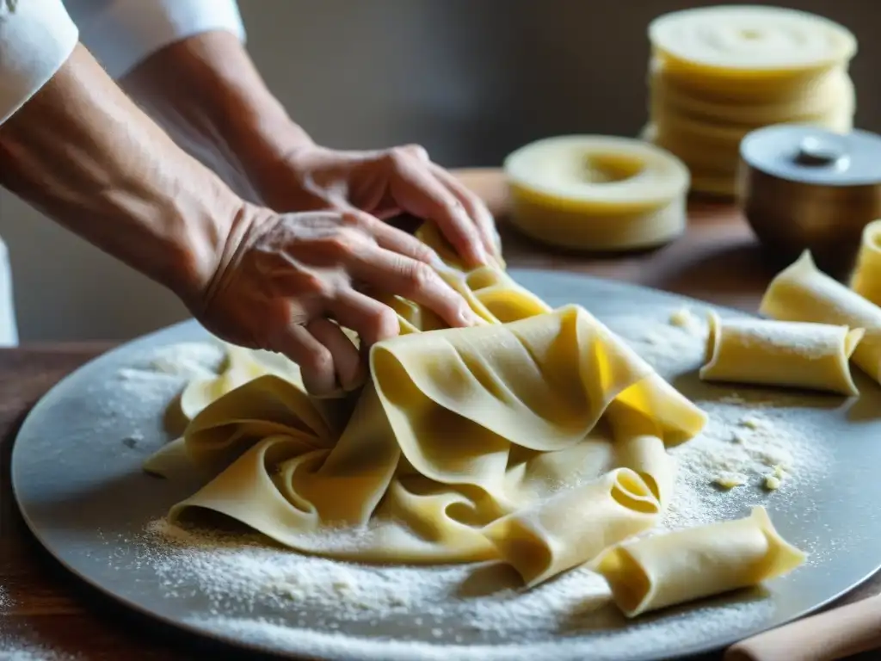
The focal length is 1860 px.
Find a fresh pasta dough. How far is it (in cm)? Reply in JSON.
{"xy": [453, 446], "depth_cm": 112.2}
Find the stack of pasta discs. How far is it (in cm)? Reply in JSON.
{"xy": [742, 83], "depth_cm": 158.4}
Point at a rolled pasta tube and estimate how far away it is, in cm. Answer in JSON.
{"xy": [695, 563], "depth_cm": 100.9}
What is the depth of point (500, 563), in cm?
105.1
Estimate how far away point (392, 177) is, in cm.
129.7
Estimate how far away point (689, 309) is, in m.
1.35
